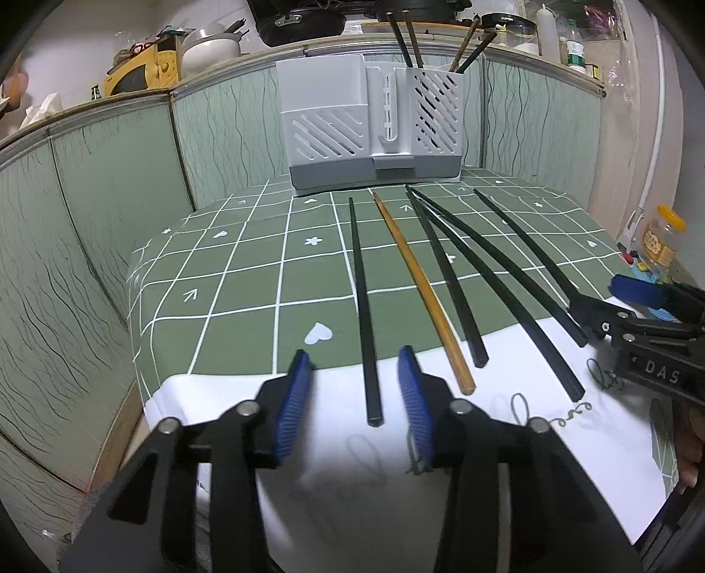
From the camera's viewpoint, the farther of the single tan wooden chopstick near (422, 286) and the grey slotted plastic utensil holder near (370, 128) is the grey slotted plastic utensil holder.
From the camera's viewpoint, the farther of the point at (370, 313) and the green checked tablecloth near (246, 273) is the green checked tablecloth near (246, 273).
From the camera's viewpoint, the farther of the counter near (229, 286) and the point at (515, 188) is the point at (515, 188).
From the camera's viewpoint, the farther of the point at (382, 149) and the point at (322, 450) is the point at (382, 149).
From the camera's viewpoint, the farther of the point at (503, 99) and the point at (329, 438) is the point at (503, 99).
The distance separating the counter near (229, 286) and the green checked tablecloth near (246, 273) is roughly 18 mm.
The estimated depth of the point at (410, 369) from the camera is 104 mm.
